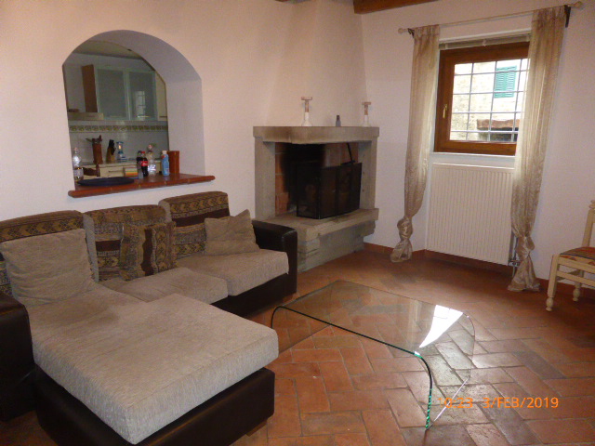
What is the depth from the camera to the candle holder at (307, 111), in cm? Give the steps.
Opposite edges: (306, 96), (306, 126)
Real size parallel to the image plane ≈ 27.3 cm
Size in the image = 126 - 96 = 30 px
Focal length ≈ 430 px
Distance = focal length × real size / size in the image = 430 × 27.3 / 30 = 391.3 cm
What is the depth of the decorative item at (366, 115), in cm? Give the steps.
Opposite edges: (366, 101), (366, 126)
Real size parallel to the image plane ≈ 27.3 cm
Size in the image = 126 - 101 = 25 px
Distance = focal length × real size / size in the image = 430 × 27.3 / 25 = 469.6 cm
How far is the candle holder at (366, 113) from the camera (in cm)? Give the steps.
Opposite edges: (366, 101), (366, 126)
Real size parallel to the image plane ≈ 27.7 cm
Size in the image = 126 - 101 = 25 px
Distance = focal length × real size / size in the image = 430 × 27.7 / 25 = 476.4 cm
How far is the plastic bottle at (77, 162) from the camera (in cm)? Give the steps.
Opposite edges: (75, 147), (79, 180)
Real size parallel to the image plane ≈ 25.9 cm
Size in the image = √((79 - 75)² + (180 - 147)²) = 33 px
Distance = focal length × real size / size in the image = 430 × 25.9 / 33 = 337.5 cm
